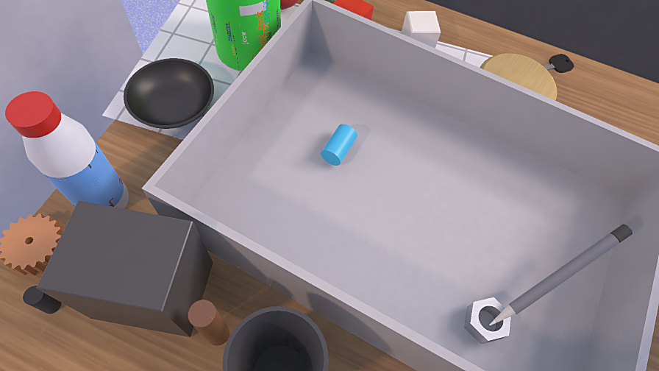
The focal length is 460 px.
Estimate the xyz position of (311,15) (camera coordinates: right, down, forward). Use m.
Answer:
(-0.019, -0.178, 0.485)

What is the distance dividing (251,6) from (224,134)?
0.123 m

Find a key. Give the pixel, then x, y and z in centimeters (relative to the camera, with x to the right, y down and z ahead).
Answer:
[560,63], at (27.2, -14.4, 54.7)

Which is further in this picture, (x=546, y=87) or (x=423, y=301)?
(x=546, y=87)

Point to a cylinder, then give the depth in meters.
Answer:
(339, 144), 0.449 meters

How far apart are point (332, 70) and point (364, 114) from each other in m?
0.068

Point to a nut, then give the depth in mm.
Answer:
(476, 325), 379 mm

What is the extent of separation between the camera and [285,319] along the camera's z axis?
32.6cm

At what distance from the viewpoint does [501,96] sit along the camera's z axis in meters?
0.444

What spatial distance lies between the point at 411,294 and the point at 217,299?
16.8 centimetres

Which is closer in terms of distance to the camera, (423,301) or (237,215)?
(423,301)

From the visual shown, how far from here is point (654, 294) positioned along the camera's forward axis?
1.127ft

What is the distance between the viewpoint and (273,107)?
491 mm

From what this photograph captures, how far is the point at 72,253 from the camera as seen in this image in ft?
1.028

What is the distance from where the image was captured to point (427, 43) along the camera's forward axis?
0.532m

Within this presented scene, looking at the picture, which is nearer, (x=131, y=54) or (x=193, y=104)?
(x=193, y=104)

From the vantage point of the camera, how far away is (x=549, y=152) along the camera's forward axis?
47.0 centimetres

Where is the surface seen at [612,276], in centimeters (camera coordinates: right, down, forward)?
(25.2, 8.1, 41.3)

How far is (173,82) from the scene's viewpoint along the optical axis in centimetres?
49.6

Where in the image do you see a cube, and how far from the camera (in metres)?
(422, 26), 0.518 metres
